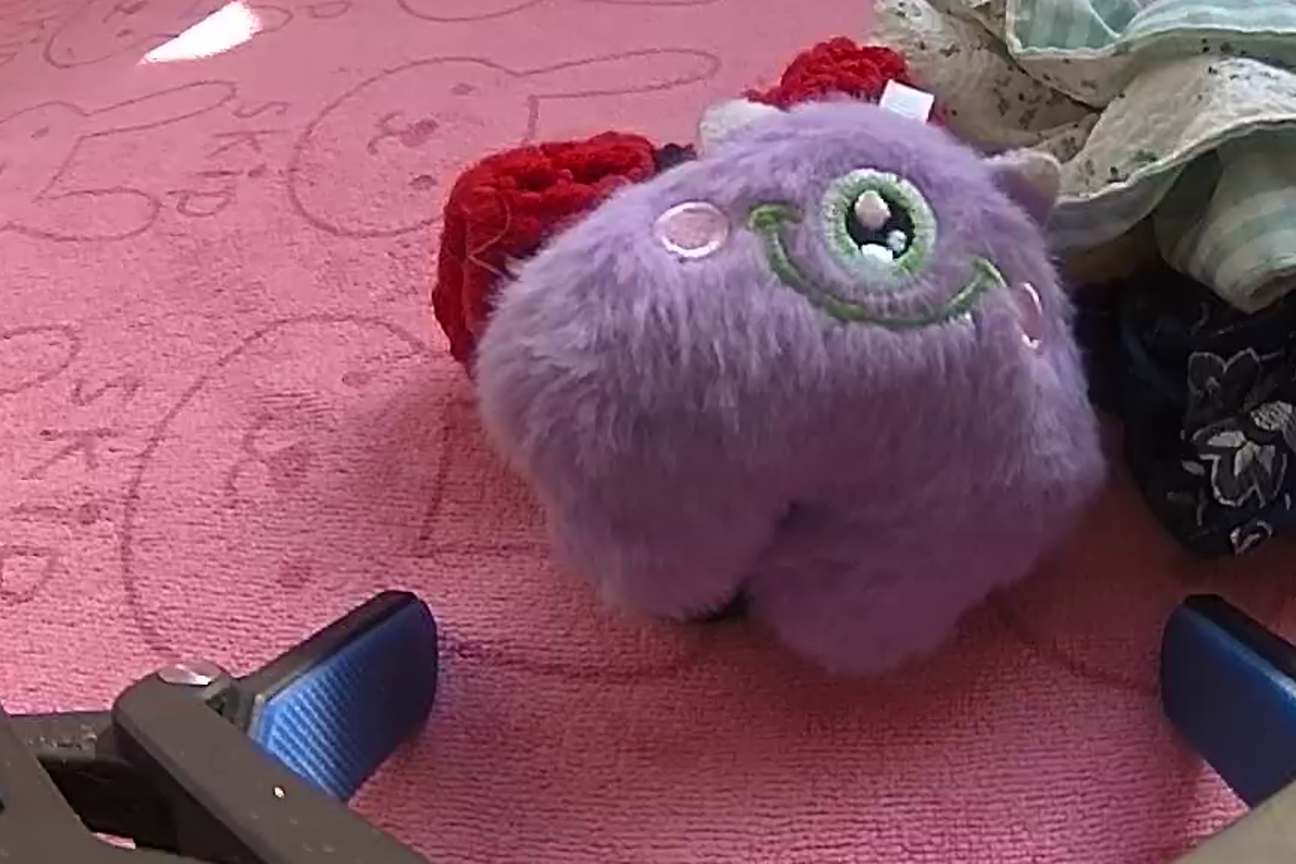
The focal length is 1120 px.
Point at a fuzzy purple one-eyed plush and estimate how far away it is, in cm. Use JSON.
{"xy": [804, 396], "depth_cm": 12.7}
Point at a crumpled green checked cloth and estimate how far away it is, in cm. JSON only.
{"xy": [1223, 112], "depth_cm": 14.7}
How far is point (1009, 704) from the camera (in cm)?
14.7
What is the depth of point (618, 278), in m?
0.125
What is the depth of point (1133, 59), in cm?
16.6
